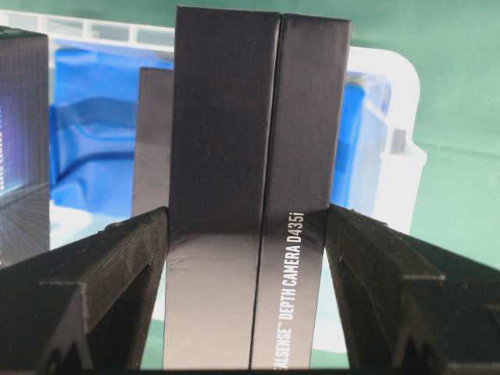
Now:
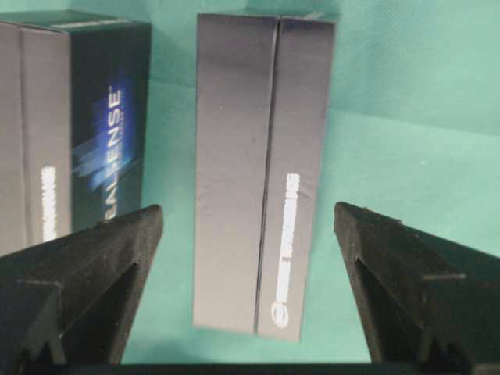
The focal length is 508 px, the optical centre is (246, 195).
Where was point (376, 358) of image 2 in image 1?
on the gripper
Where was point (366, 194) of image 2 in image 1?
out of view
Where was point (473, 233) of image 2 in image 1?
out of view
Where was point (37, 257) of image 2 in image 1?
on the gripper
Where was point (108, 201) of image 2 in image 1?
out of view
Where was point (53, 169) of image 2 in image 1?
out of view
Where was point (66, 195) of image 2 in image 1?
out of view
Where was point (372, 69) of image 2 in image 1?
hidden
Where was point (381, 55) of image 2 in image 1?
hidden
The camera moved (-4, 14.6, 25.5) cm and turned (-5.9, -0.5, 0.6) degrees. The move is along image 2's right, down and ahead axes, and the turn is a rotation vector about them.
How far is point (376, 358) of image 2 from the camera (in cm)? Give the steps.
Same point in image 1: it moves with the camera, so can't triangulate
Depth ~ 12.5 cm
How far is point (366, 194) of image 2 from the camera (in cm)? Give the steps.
Same point in image 1: out of view, so can't triangulate
Depth ~ 29.6 cm
